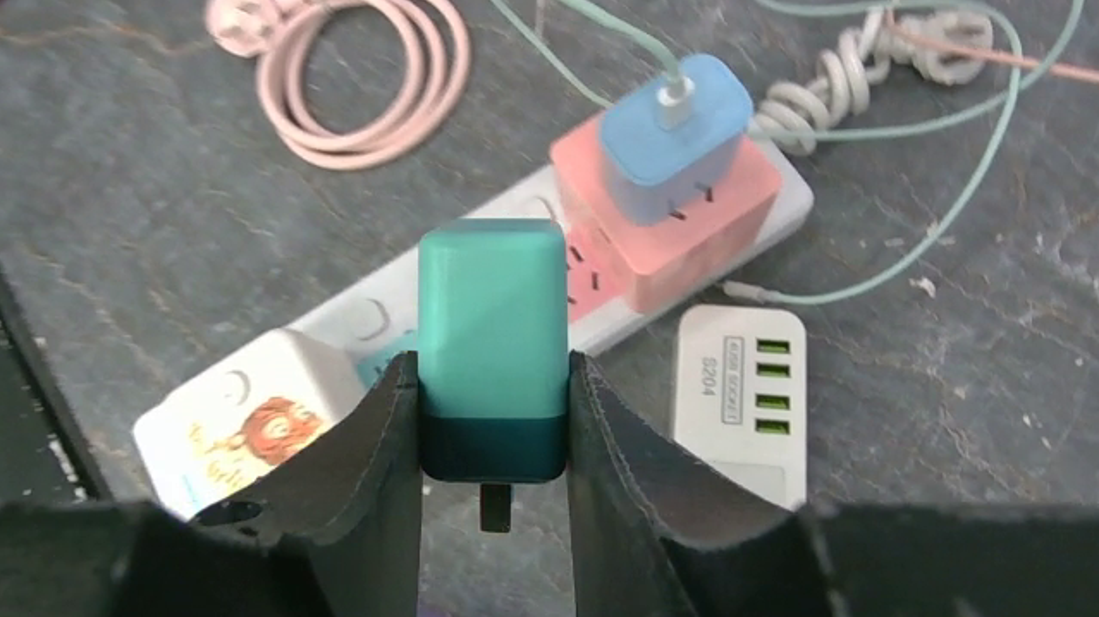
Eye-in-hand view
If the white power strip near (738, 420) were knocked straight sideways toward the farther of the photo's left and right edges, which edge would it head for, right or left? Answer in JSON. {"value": "left"}
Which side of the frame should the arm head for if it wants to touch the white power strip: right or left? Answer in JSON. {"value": "right"}
